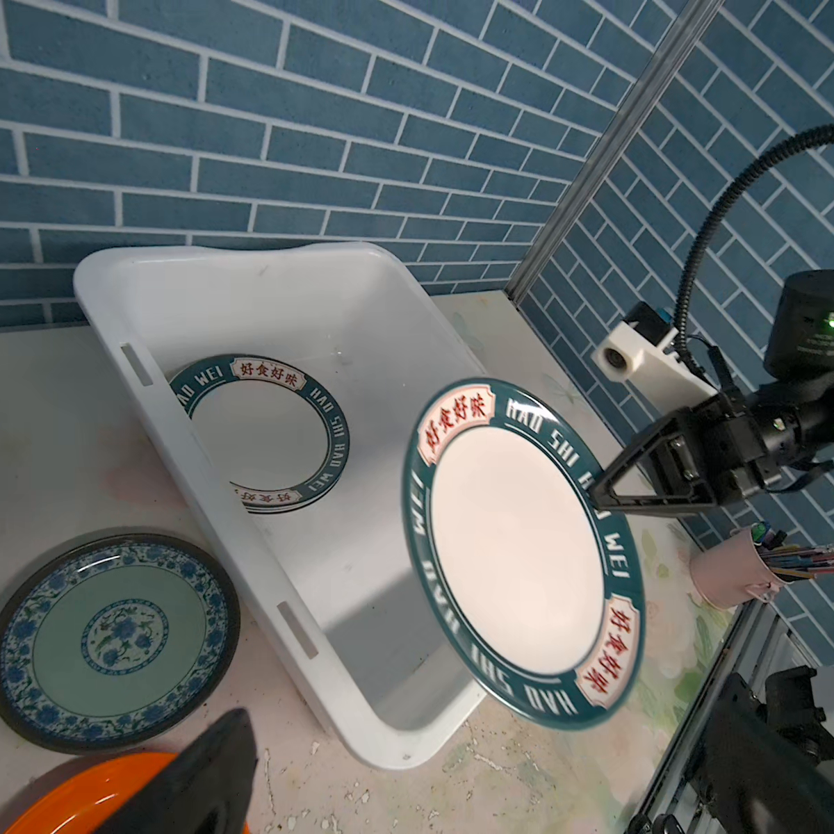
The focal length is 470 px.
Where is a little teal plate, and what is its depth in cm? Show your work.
Pixel: (268, 418)
Endpoints: (227, 354), (316, 499)
Apparent size = sqrt((316 - 227)^2 + (499 - 354)^2) = 170 px
True size: about 18.1 cm
Distance from the camera = focal length * true size / apparent size = 470 * 18.1 / 170 = 50.0 cm
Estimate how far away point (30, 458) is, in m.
0.395
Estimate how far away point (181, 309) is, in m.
0.428
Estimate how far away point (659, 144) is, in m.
0.765
